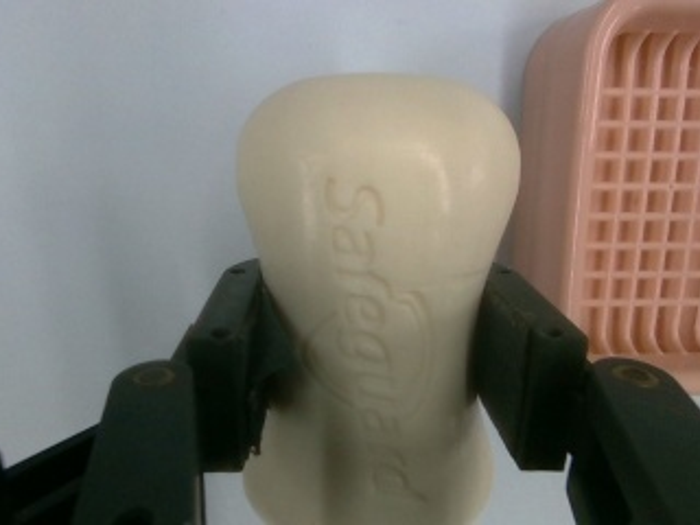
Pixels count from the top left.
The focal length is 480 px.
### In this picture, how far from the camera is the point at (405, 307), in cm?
8 centimetres

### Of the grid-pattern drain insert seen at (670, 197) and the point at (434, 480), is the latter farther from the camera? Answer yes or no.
No

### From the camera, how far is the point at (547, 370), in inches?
3 inches

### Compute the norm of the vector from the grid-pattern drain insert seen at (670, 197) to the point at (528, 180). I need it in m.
0.04 metres

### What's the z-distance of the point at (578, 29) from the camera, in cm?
14 centimetres

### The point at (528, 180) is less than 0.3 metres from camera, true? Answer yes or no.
Yes

